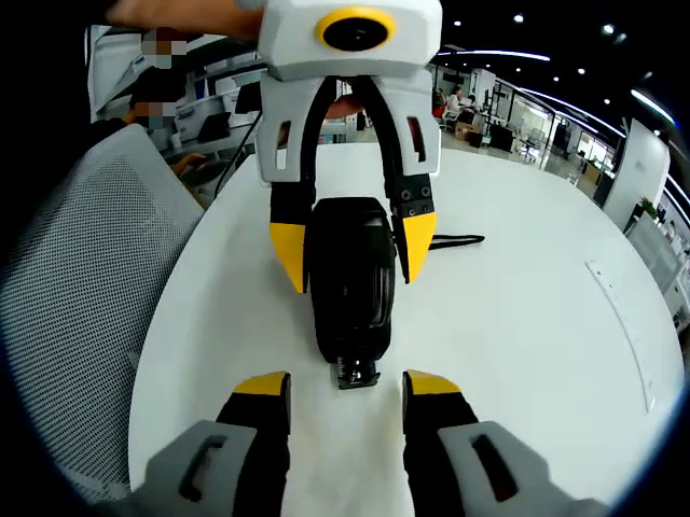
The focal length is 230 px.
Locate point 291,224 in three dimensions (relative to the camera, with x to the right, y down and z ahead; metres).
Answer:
(-0.031, -0.023, 0.119)

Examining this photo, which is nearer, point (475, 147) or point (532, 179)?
point (532, 179)

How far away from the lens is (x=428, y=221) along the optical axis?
0.404 feet

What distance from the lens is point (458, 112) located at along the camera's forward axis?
327.6cm

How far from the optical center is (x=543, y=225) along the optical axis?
0.27 metres

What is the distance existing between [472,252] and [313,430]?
0.715 ft

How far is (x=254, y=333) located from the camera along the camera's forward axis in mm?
154

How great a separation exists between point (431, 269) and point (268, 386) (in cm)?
16.6

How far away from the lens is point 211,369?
130 mm

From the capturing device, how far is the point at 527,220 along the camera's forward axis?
27.7cm

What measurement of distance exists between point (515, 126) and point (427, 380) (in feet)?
19.70

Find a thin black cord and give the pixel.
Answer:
(459, 238)

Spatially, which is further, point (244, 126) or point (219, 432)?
point (244, 126)

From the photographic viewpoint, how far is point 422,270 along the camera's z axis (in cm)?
19.9

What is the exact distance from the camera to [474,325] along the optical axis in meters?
0.16

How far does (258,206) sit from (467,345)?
0.938 feet

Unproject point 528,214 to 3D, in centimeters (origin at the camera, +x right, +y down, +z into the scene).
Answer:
(30.2, -8.7, 29.0)
